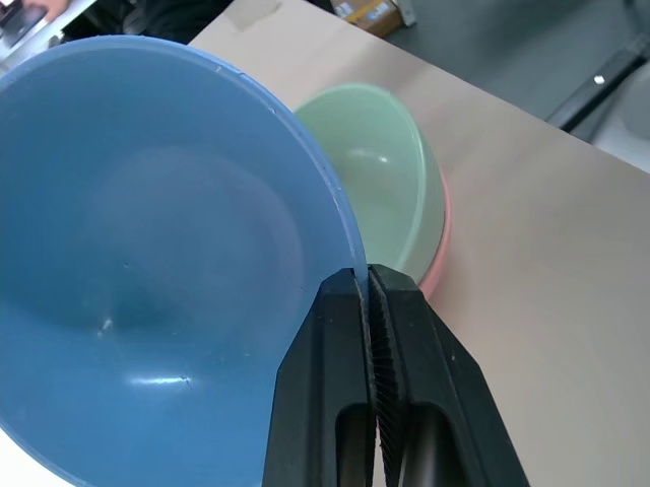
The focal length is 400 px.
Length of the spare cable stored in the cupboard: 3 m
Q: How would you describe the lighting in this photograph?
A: Bright, with glossy reflections
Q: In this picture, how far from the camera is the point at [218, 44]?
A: 496mm
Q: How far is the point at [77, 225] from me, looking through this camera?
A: 136mm
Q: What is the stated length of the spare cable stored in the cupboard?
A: The stated length of the spare cable is 3 m.
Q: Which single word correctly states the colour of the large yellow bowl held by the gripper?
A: Blue
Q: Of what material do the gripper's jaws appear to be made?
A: The jaws appear to be made of black plastic.
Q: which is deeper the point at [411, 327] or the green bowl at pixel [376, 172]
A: the green bowl at pixel [376, 172]
